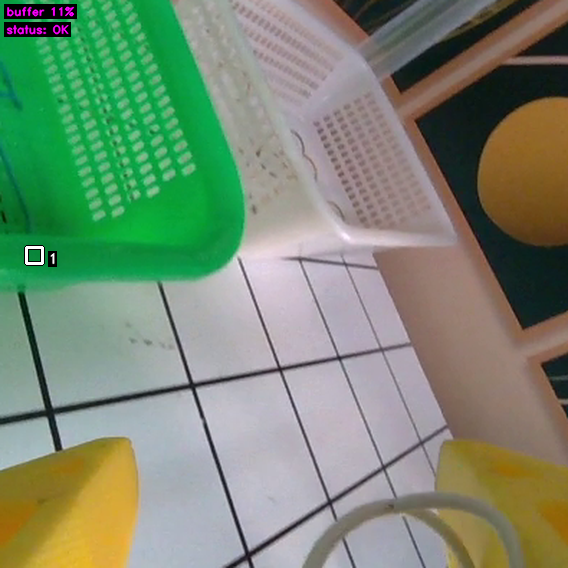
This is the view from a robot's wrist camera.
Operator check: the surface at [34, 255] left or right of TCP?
left

